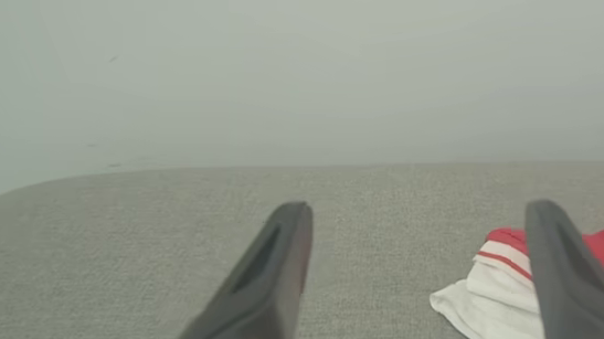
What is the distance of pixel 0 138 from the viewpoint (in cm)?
75.8

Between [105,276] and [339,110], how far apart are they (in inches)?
13.83

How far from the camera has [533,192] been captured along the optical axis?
1.312 feet

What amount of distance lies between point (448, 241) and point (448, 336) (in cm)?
8.9

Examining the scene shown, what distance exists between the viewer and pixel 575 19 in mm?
553

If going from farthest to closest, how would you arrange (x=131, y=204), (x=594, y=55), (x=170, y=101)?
(x=170, y=101) → (x=594, y=55) → (x=131, y=204)

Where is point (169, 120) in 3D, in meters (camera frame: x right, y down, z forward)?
(-0.154, -0.058, 0.706)

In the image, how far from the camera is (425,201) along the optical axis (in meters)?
0.410

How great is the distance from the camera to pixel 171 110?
70.0cm

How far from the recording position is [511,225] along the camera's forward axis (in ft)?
1.179

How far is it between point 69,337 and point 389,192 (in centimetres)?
23.2

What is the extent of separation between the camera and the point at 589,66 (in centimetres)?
57.3

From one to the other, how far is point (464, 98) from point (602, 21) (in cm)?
17.9

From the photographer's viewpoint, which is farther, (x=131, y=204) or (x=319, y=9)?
(x=319, y=9)

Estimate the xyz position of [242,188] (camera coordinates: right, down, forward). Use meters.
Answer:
(-0.048, 0.016, 0.476)

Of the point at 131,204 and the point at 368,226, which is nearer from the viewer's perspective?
the point at 368,226

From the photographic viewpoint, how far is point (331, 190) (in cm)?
45.0

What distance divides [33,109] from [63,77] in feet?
0.205

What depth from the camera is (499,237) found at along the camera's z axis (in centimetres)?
32.0

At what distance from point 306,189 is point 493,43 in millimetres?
291

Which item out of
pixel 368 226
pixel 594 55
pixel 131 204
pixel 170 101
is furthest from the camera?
pixel 170 101

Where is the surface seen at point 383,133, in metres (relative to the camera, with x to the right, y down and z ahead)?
(0.098, -0.045, 0.661)

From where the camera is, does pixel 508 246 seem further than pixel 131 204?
No
